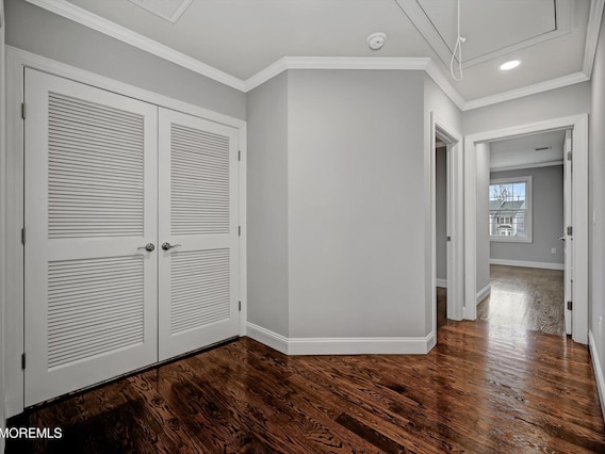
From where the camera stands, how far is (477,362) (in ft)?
7.90

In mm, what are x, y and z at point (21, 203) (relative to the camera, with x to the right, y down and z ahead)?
(-1644, -140, 1728)

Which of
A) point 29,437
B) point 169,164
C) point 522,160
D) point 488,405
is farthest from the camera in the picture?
point 522,160

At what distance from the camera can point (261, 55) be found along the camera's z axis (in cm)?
248

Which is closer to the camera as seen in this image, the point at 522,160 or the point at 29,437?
the point at 29,437

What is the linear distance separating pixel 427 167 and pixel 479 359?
162cm

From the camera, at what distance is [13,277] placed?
1688 mm

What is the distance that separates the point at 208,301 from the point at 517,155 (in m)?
6.81

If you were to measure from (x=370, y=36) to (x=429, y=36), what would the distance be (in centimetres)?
44

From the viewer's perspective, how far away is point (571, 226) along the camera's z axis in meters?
2.92

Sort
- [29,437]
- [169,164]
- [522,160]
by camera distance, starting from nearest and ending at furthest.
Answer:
1. [29,437]
2. [169,164]
3. [522,160]

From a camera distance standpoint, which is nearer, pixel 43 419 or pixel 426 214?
pixel 43 419

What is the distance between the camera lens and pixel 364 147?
256 cm

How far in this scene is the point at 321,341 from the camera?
8.38 feet

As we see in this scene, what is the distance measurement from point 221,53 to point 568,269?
3.82 meters

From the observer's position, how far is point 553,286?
517cm

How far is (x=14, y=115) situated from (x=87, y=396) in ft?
5.77

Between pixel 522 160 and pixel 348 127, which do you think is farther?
pixel 522 160

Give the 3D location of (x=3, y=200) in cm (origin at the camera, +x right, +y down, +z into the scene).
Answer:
(-162, -14, 159)

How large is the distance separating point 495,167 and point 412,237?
667 centimetres

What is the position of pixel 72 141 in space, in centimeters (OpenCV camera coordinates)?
(-149, -56, 192)

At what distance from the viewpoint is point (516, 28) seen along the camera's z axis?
2181 mm

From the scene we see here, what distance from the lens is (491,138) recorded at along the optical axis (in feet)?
10.8
